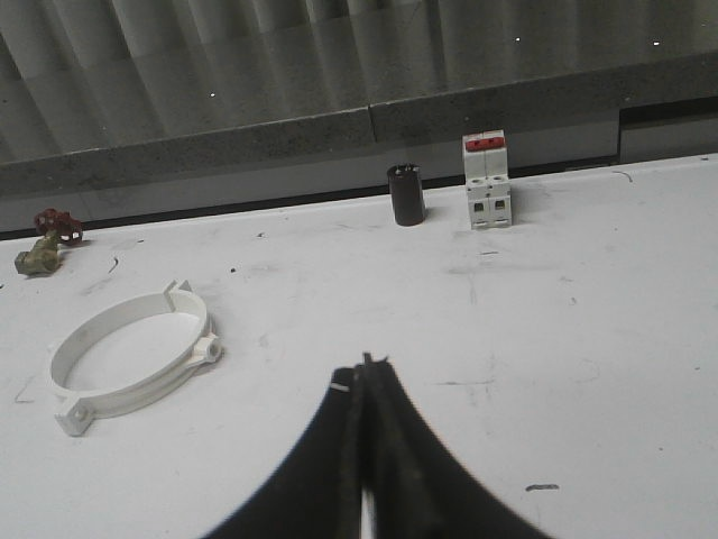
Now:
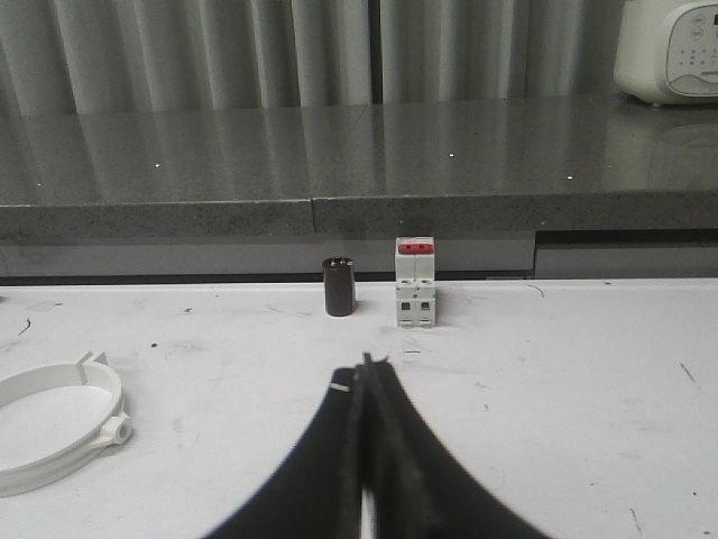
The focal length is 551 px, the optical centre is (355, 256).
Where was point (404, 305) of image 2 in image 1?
[477, 207]
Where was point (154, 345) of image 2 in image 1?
[233, 270]
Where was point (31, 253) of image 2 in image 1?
[109, 195]
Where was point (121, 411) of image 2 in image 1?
[210, 332]
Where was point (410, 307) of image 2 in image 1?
[483, 207]
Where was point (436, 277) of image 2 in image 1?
[510, 174]
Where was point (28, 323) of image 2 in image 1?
[116, 261]
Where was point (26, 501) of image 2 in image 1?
[135, 418]
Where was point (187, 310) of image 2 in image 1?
[260, 235]
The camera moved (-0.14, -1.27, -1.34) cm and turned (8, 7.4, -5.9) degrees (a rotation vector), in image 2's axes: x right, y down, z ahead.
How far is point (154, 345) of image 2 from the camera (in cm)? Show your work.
Same point in image 1: (233, 270)
Lens distortion: small
Corrected for the turn = (233, 270) rotated by (-8, -7.4, 5.9) degrees = (149, 333)
Parallax in y = 333 - 345 = -12 px
Pixels from centre = 333 - 256 = 77 px
Depth = (focal length · move down - pixels from centre · move ahead) / parallax = (551 · (-1.27) - 77 · (-1.34)) / (-12) = (-699.77 - (-103.18)) / (-12) = -596.59 / (-12) = 49.7 cm
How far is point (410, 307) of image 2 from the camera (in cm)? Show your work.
Same point in image 1: (483, 207)
Lens distortion: small
Corrected for the turn = (483, 207) rotated by (-8, -7.4, 5.9) degrees = (410, 294)
Parallax in y = 294 - 307 = -13 px
Pixels from centre = 294 - 256 = 38 px
Depth = (focal length · move down - pixels from centre · move ahead) / parallax = (551 · (-1.27) - 38 · (-1.34)) / (-13) = (-699.77 - (-50.92)) / (-13) = -648.85 / (-13) = 49.9 cm
